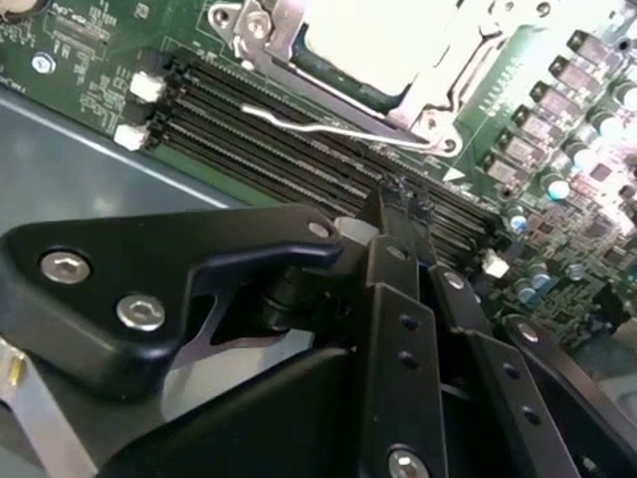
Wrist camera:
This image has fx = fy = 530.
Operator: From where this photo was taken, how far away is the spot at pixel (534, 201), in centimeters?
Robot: 20.9 cm.
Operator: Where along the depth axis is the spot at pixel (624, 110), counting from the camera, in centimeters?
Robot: 18.6 cm.
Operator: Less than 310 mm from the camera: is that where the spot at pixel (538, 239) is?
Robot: Yes.
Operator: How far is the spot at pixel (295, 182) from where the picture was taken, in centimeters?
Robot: 21.2 cm.
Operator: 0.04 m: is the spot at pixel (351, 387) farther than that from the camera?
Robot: Yes.
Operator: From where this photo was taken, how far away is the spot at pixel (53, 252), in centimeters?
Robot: 7.6 cm.
